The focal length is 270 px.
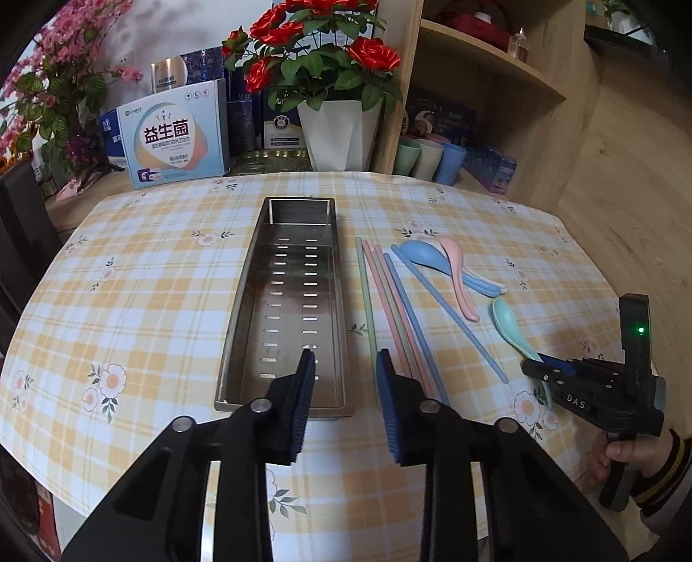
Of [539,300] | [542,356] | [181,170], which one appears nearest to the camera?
[542,356]

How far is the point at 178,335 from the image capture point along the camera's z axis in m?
0.23

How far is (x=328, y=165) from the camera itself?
502 mm

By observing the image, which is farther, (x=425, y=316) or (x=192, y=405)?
(x=425, y=316)

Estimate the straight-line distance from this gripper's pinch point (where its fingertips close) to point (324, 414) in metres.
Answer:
0.06

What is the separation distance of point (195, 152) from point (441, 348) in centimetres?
61.5

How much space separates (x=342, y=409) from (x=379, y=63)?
0.42 metres

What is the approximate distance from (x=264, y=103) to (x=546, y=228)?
798mm

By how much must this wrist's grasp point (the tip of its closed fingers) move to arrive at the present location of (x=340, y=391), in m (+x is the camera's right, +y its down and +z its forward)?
(-0.003, 0.049, 0.072)

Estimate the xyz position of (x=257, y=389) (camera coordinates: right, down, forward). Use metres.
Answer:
(-0.073, 0.086, 0.204)

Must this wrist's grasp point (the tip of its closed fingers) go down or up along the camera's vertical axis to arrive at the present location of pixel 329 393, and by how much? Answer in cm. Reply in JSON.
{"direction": "down", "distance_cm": 5.3}

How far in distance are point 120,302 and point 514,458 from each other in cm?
37.5

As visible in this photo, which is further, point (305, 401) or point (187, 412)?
point (187, 412)

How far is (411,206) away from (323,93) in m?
0.25

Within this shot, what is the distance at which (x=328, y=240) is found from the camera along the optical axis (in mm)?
331

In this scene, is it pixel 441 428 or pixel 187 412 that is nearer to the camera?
pixel 441 428

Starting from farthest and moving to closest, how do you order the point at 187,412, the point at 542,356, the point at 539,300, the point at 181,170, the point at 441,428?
1. the point at 181,170
2. the point at 539,300
3. the point at 542,356
4. the point at 187,412
5. the point at 441,428

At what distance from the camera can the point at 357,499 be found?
150 millimetres

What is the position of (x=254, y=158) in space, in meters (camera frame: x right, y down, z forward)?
(-0.237, -0.344, 0.620)

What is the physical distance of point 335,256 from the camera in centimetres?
27.1

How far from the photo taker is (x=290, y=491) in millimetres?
150

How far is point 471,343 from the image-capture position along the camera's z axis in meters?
0.26

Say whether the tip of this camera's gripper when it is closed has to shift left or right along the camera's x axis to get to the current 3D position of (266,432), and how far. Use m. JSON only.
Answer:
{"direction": "left", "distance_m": 0.023}

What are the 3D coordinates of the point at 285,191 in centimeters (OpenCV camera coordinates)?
(-10.4, -17.0, 44.2)

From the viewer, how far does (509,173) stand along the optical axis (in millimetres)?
599

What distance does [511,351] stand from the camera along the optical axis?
0.26 metres

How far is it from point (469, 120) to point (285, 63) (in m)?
0.64
